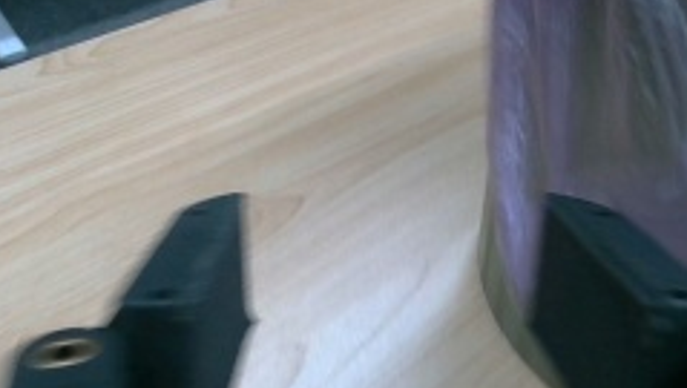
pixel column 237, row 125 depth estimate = 316 millimeters.
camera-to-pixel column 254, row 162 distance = 296 millimeters.
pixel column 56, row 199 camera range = 275 millimeters.
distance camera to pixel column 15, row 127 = 311 millimeters.
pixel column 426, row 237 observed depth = 263 millimeters.
